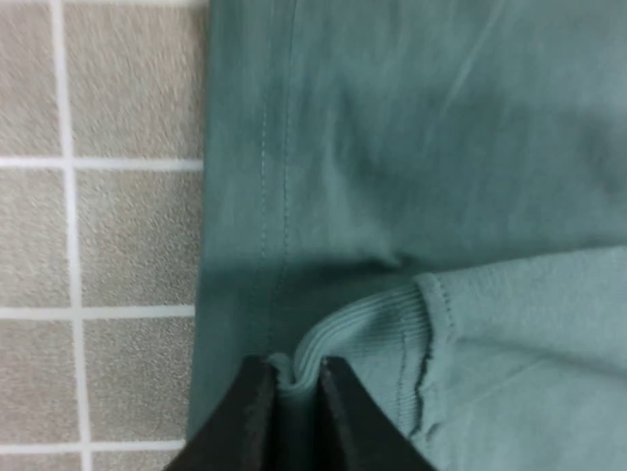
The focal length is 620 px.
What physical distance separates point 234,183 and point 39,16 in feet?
0.195

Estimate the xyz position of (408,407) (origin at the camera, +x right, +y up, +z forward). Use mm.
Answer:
(24, -44, 160)

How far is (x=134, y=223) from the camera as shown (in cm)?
15.6

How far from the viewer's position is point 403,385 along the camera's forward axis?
158 millimetres

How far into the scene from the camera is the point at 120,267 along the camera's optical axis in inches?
6.20

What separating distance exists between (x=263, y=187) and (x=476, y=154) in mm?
53

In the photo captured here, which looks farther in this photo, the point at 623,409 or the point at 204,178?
the point at 623,409

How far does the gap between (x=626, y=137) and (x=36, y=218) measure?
14.8 centimetres

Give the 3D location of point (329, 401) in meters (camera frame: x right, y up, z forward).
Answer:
(0.003, -0.026, 0.096)

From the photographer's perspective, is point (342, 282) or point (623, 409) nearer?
point (342, 282)

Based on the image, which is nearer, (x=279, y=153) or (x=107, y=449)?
(x=279, y=153)

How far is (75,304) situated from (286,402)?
0.080 metres

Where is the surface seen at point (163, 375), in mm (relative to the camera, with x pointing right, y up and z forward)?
(-41, -38, 165)

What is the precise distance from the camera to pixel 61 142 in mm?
150

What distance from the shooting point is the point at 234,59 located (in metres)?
0.144

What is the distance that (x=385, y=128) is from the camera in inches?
5.92

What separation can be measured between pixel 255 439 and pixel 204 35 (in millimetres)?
101

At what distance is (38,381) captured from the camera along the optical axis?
6.36 inches

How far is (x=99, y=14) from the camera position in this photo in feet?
0.474

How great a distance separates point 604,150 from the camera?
0.519ft

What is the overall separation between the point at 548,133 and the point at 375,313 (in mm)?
61
